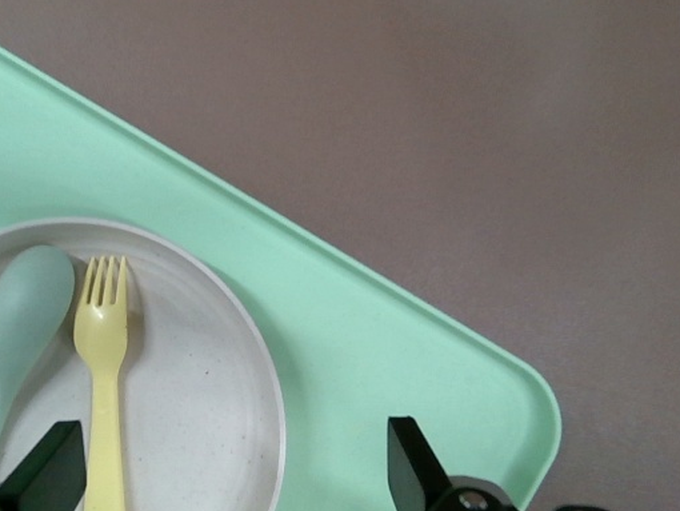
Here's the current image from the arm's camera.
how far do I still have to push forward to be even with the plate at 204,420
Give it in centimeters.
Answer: 8.5 cm
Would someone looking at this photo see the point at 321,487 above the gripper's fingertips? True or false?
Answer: false
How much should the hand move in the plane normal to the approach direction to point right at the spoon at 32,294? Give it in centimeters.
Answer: 9.6 cm left and 2.8 cm up
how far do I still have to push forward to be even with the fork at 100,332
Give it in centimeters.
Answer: 7.8 cm
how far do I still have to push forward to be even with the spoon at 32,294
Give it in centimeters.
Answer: 7.2 cm
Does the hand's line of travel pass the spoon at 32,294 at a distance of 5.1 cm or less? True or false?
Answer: false
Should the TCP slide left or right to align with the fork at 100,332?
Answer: left
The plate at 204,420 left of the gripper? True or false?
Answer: true
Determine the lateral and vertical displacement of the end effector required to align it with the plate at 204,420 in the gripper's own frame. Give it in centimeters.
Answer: 2.1 cm left and 3.8 cm down
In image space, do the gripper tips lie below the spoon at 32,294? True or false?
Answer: true
